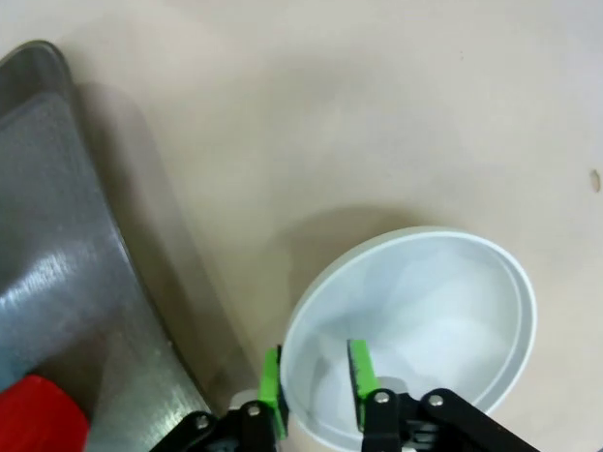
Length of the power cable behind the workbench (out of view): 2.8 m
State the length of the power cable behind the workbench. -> The power cable behind the workbench is 2.8 m long.
From the camera, how far is the surface at 510,195 (centimeters)? Digits only. -> 17.9
How far into the scene is the surface at 346,335, counting from the camera (centimeters)? Digits only. -> 14.6
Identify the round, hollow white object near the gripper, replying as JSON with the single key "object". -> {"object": "bowl"}
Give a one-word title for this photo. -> Gripping
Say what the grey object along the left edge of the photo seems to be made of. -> It seems to be made of metal.
what is distance of the surface at 497,29 to the camera
Use centimeters. Digits only. -> 15.3
